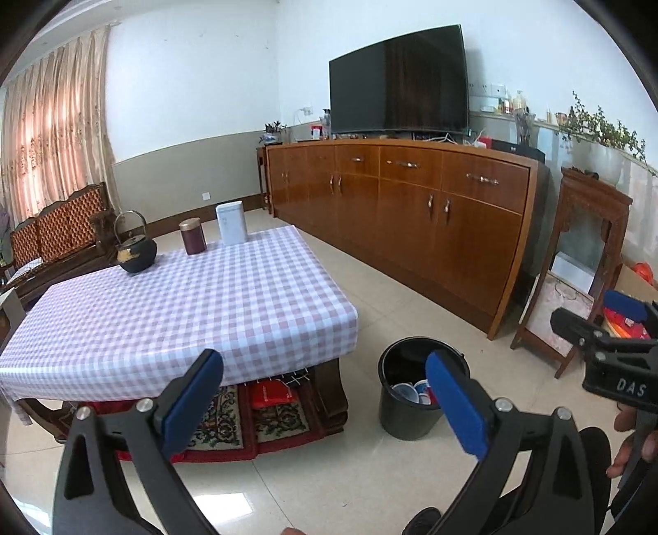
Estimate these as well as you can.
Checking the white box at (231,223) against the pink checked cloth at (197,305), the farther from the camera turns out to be the white box.
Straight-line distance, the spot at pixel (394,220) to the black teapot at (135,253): 1156 mm.
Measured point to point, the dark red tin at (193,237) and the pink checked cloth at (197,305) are 312 mm apart.
